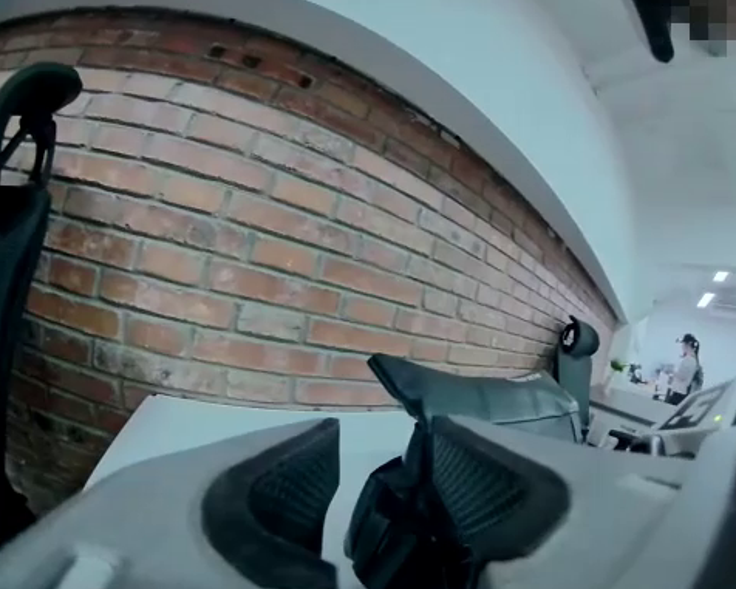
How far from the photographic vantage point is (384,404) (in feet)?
1.625

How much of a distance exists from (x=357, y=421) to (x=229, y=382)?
26.5 centimetres

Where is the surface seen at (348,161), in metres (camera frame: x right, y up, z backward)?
(-0.041, 0.260, -0.427)

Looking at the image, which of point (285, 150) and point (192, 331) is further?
point (285, 150)

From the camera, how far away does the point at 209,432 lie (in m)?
0.291

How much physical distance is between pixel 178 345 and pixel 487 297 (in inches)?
28.47

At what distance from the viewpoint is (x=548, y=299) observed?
80.1 centimetres

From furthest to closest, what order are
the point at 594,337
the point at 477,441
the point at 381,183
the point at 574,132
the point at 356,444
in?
the point at 594,337 → the point at 574,132 → the point at 381,183 → the point at 356,444 → the point at 477,441

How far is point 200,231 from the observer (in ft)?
1.090

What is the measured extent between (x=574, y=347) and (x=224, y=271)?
1178 millimetres

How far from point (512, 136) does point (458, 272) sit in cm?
35.4

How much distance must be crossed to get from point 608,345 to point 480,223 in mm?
2350

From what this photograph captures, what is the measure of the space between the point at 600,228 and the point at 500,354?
2.443 ft

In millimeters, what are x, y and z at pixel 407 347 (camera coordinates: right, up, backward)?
(88, -119, -511)

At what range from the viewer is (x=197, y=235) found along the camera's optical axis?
33.1 centimetres

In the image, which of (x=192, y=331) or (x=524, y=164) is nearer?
(x=192, y=331)

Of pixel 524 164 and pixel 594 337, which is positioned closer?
pixel 524 164

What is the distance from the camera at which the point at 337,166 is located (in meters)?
0.419

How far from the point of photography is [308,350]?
0.417 metres

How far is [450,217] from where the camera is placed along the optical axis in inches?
21.28

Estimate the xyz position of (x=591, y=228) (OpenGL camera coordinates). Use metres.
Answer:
(0.856, 0.276, -0.662)

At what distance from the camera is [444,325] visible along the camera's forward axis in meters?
0.555

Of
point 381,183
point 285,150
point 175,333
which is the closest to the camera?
point 175,333
